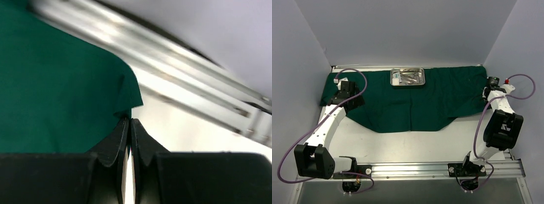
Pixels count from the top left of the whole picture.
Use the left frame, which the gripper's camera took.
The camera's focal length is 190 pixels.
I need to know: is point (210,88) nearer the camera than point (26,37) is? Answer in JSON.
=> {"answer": false}
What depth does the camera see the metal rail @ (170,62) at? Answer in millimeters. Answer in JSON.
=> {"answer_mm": 273}
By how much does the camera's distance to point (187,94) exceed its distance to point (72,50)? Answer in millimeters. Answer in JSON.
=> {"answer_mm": 36}
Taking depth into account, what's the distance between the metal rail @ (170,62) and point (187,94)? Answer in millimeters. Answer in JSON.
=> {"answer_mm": 51}
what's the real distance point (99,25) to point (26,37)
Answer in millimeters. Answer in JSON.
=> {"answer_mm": 94}
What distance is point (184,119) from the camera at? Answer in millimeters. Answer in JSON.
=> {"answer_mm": 265}
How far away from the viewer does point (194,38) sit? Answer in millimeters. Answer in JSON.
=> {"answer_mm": 262}
